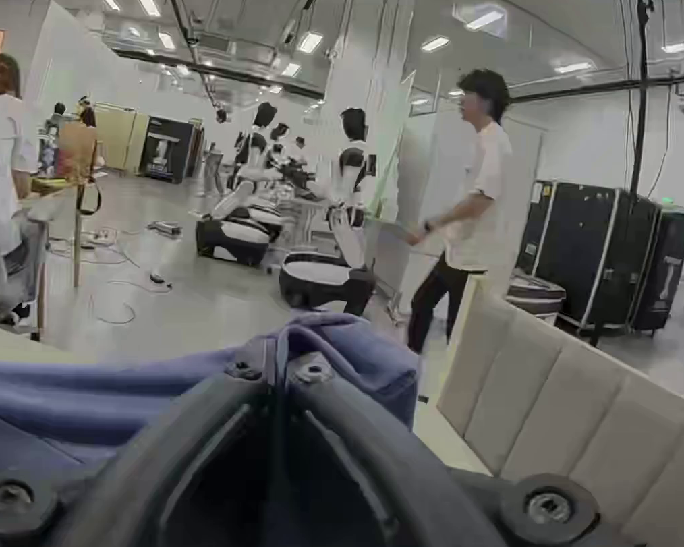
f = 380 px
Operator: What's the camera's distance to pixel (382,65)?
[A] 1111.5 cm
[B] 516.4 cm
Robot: B
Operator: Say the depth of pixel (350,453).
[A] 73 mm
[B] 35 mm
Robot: A
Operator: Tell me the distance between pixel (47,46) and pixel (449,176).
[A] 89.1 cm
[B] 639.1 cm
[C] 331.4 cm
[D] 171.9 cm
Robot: B
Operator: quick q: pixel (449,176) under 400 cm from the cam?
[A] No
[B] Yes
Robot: B
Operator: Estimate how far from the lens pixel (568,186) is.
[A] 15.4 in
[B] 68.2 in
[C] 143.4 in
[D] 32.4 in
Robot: C
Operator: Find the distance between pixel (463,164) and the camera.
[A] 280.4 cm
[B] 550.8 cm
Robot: A
